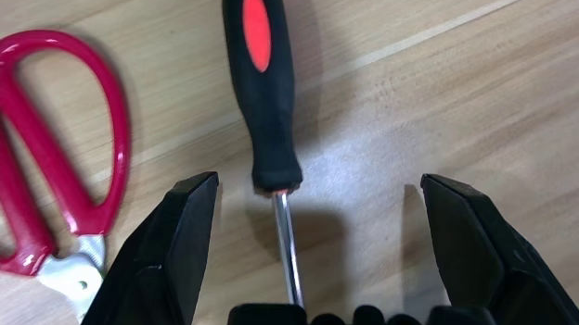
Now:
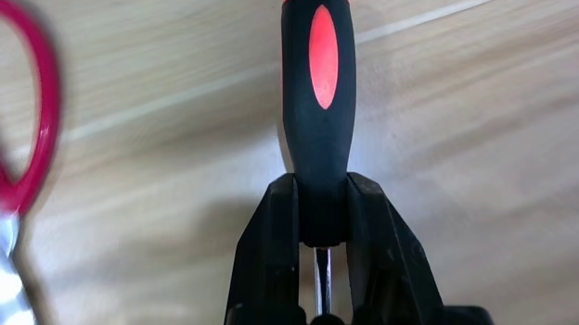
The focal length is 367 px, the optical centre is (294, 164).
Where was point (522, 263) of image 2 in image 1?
[572, 244]
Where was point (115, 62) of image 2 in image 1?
[175, 86]
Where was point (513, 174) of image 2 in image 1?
[556, 162]
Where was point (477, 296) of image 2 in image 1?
hidden
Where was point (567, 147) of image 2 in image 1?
out of view
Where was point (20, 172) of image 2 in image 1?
[103, 194]
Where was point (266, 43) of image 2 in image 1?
[313, 57]
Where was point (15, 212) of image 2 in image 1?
[101, 231]
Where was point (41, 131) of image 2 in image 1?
[117, 155]
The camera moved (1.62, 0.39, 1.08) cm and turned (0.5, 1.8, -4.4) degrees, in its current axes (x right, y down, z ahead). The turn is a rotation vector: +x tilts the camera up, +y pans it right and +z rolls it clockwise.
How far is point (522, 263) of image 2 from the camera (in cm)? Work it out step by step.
Same point in image 1: (572, 244)
Lens distortion: small
Without the rotation = (572, 244) rotated by (-0.5, -1.8, 4.4) degrees = (548, 266)
Parallax in x = 548 - 522 = 26 px
Pixels from centre = 548 - 294 = 254 px
Depth = (focal length * move right - pixels from centre * move ahead) / parallax = (367 * 1.62 - 254 * 1.08) / 26 = (594.54 - 274.32) / 26 = 320.22 / 26 = 12.3 cm
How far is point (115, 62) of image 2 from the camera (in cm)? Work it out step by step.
Same point in image 1: (175, 86)
Lens distortion: small
Without the rotation = (175, 86) rotated by (-0.5, -1.8, 4.4) degrees = (169, 79)
Parallax in x = 169 - 115 = 54 px
Pixels from centre = 169 - 294 = -125 px
Depth = (focal length * move right - pixels from centre * move ahead) / parallax = (367 * 1.62 - (-125) * 1.08) / 54 = (594.54 - (-135)) / 54 = 729.54 / 54 = 13.5 cm
